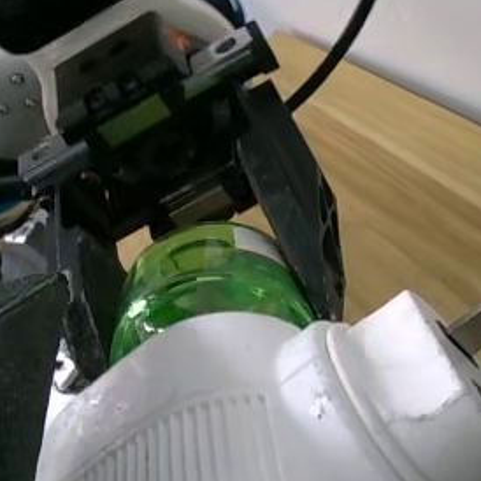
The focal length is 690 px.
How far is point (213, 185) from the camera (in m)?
0.20
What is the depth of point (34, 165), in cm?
18.8
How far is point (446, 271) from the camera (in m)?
0.45
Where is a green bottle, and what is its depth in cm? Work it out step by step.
Position in the image: (201, 253)
Edges: (123, 300), (288, 269)
Size in pixels = sqrt((288 - 123)**2 + (300 - 269)**2) = 168 px
True size ~ 3.6 cm
Depth = focal length * true size / size in pixels = 690 * 3.6 / 168 = 14.8 cm
